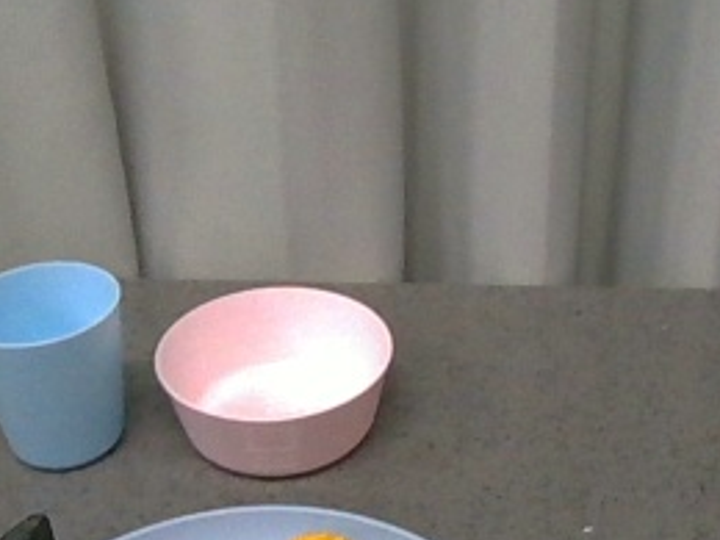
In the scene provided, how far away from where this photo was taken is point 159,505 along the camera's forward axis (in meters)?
0.53

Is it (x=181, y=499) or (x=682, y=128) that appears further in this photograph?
(x=682, y=128)

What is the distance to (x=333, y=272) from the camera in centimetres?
71.5

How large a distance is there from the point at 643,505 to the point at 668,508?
0.01 m

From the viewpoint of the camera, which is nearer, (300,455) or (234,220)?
(300,455)

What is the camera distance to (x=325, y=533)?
0.46 metres

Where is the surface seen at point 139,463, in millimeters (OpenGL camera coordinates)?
(-111, -98, -560)

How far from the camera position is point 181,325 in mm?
586

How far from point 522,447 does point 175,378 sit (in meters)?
0.18

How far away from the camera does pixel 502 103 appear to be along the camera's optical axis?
0.66 meters

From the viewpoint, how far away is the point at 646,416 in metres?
0.58

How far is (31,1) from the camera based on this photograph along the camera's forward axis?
0.62 metres

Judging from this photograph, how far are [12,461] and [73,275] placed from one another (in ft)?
0.33

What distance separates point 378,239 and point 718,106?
224 millimetres

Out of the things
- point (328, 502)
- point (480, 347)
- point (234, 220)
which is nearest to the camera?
point (328, 502)

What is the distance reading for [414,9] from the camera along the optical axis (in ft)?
2.14

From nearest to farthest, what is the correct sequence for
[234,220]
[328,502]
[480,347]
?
1. [328,502]
2. [480,347]
3. [234,220]

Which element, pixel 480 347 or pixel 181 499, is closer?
pixel 181 499

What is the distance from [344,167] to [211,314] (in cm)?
13.3

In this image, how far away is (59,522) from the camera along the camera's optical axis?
0.52m

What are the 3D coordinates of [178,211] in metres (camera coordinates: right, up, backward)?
(-0.116, 0.037, -0.713)

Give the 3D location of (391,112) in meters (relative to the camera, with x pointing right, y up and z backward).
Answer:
(0.020, 0.095, -0.671)

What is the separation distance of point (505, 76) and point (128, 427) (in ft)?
0.96
